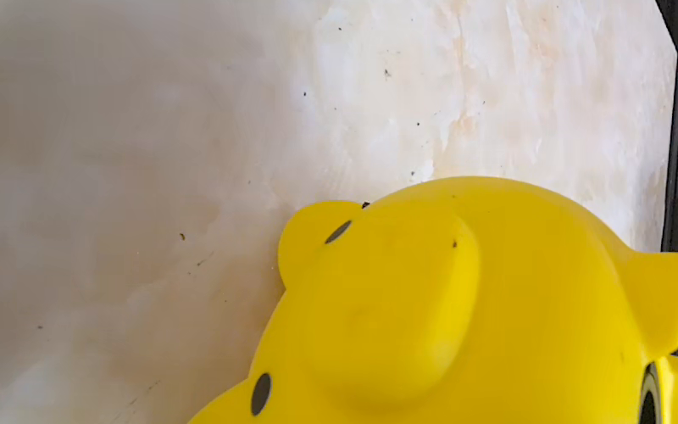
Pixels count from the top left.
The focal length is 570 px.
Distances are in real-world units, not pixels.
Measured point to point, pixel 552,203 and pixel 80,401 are 105 mm apart.
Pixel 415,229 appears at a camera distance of 111 mm.
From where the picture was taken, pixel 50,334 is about 130 mm away.
